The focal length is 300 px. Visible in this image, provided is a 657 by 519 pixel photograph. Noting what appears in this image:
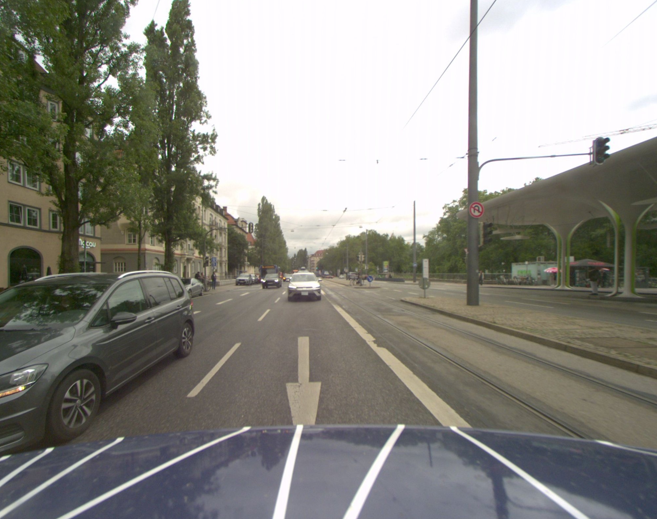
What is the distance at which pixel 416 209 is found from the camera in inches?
1775

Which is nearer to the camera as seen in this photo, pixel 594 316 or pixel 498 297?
pixel 594 316

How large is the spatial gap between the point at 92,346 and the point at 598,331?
9.93 m

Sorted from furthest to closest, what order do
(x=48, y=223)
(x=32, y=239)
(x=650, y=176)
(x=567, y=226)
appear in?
(x=567, y=226) > (x=48, y=223) > (x=32, y=239) > (x=650, y=176)

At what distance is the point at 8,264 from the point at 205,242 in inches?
530

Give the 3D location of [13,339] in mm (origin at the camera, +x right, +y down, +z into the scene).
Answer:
(-3280, 829, 2761)

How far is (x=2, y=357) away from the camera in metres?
2.44

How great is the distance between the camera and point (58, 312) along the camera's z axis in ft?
13.1

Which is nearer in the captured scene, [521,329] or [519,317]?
[521,329]

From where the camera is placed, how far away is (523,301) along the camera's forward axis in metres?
17.5

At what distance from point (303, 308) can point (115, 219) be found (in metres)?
12.1

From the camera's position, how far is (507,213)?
2802cm

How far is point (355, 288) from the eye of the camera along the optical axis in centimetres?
2689

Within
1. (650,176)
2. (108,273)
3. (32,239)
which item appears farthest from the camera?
(108,273)

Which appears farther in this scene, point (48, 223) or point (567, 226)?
point (567, 226)

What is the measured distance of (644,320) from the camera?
1096 cm

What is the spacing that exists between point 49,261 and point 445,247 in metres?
81.0

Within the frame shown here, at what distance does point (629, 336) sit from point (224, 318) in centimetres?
1115

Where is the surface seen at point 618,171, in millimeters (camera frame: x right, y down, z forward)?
(13375, -4063, 15658)

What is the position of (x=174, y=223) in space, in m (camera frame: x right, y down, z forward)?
(-14.29, -3.24, 26.37)

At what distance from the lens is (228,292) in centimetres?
2570

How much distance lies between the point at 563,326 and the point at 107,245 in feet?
148

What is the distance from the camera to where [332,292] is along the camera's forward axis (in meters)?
22.2
